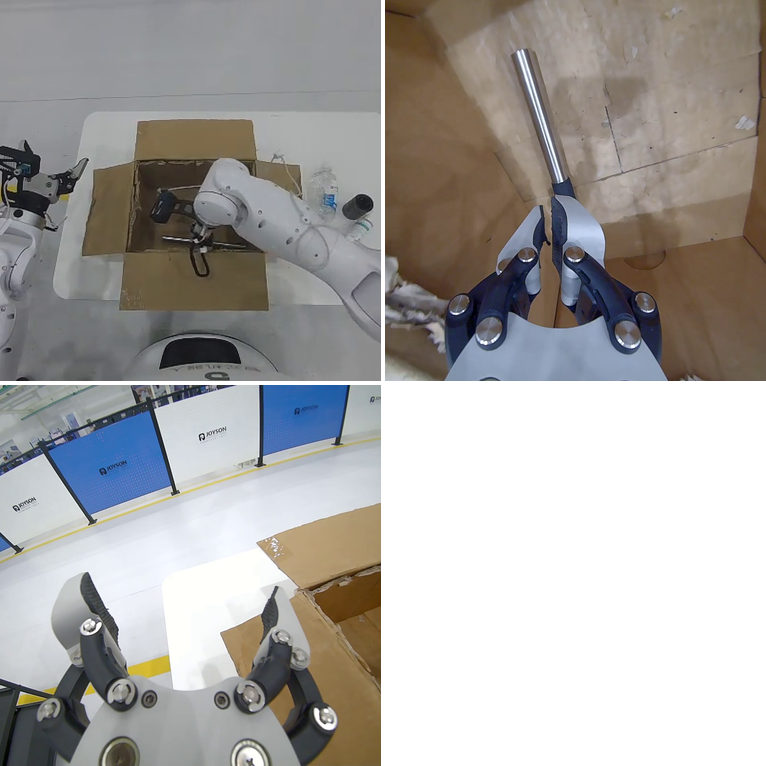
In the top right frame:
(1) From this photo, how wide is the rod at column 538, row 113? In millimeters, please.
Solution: 16
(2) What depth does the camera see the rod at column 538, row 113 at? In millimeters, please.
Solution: 148
